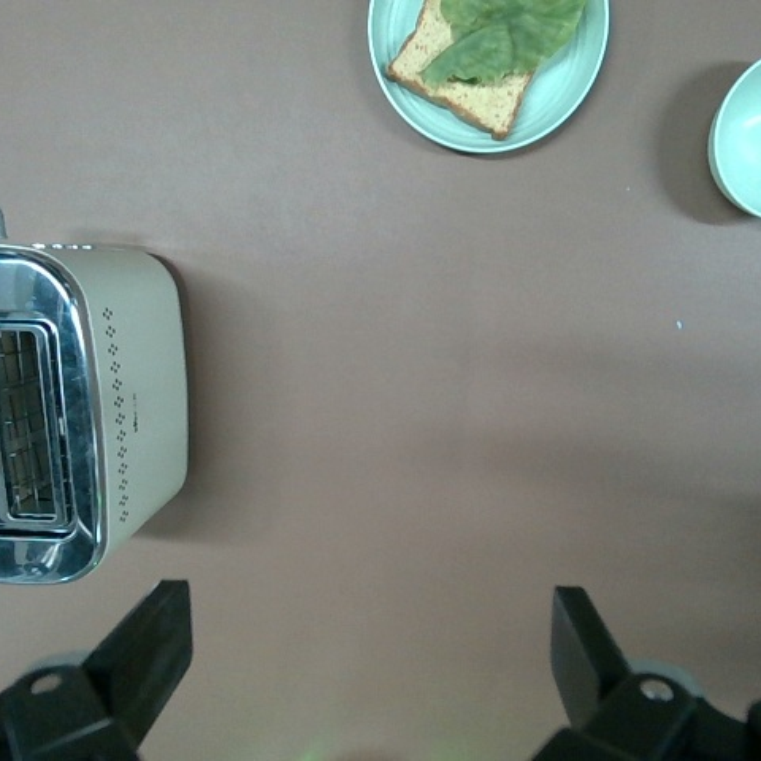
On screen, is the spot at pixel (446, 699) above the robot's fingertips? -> no
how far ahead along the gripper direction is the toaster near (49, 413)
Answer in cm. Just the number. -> 27.7
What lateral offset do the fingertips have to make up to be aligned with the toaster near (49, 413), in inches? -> left by 9.8
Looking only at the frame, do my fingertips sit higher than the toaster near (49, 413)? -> no
